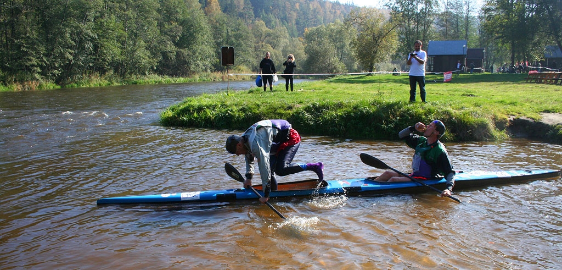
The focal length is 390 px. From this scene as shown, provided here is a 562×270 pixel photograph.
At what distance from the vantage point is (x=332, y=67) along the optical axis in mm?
57062

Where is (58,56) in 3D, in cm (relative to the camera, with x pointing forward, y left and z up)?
(3447, 1992, 698)

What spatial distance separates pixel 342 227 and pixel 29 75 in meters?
34.4

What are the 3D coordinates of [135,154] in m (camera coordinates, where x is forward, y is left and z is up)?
(8.66, 3.26, -0.44)

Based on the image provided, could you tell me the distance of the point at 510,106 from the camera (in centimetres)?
1131

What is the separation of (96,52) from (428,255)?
4293 cm

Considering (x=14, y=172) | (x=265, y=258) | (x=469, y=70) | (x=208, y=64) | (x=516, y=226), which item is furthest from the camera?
(x=208, y=64)

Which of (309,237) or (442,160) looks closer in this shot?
(309,237)

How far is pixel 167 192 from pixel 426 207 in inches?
156

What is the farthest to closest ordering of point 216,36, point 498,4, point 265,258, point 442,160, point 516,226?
1. point 216,36
2. point 498,4
3. point 442,160
4. point 516,226
5. point 265,258

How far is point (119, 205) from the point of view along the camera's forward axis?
557cm

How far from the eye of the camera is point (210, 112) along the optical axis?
12.3m

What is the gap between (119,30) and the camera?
43.1 meters

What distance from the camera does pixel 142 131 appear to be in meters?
11.4

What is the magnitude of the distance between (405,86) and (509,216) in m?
15.2

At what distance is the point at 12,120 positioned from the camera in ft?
43.7

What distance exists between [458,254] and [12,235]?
16.9 ft

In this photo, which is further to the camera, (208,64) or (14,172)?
(208,64)

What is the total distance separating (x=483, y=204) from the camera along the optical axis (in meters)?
5.65

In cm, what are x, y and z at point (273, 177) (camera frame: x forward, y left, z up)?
(530, 10, -58)

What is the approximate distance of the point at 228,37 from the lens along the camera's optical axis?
73188 mm

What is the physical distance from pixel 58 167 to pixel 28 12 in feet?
107

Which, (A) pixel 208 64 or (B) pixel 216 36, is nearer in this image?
(A) pixel 208 64
